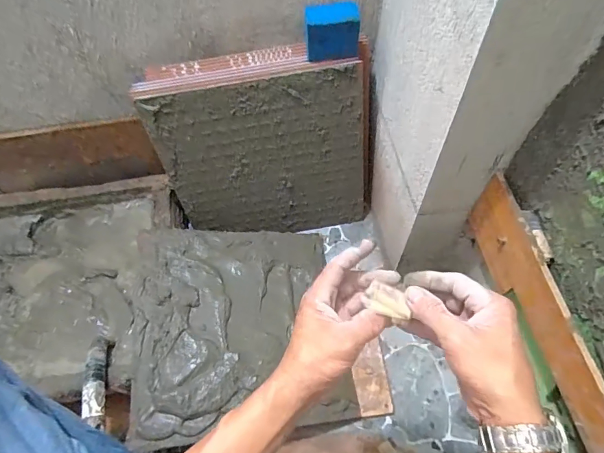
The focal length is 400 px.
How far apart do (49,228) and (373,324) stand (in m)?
0.822

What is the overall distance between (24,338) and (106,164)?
38.5cm

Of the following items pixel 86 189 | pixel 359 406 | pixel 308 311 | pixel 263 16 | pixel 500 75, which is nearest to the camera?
pixel 308 311

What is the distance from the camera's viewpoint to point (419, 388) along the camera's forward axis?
0.753m

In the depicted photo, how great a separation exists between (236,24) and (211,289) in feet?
1.534

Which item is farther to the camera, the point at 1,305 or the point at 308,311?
the point at 1,305

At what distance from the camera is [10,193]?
935mm

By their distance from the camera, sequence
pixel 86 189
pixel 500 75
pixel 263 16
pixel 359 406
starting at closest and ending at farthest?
pixel 500 75 → pixel 263 16 → pixel 359 406 → pixel 86 189

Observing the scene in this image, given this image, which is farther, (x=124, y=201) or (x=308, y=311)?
(x=124, y=201)

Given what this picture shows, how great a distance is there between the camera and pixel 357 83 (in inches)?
27.29

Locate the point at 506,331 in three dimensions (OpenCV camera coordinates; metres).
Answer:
(0.163, 0.083, 0.317)

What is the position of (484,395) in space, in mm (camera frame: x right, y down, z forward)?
(141, 130, 308)

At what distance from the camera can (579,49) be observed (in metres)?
0.411

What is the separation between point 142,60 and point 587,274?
731 millimetres

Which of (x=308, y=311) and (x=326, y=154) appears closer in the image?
(x=308, y=311)

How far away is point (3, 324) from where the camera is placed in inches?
30.79

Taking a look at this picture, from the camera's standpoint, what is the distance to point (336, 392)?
71.4 centimetres

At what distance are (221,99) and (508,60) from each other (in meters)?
0.445

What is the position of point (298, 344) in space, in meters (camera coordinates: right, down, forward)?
(-0.003, 0.107, 0.365)

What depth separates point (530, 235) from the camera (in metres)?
0.510

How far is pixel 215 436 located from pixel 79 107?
67.9 cm

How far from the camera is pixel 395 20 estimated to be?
2.047 ft

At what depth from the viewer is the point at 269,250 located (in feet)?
2.742
